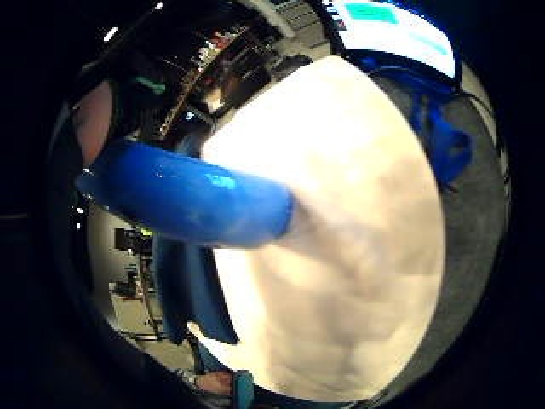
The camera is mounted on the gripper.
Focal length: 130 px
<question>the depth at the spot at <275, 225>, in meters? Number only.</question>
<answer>0.08</answer>
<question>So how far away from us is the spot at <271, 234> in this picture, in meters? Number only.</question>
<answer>0.08</answer>
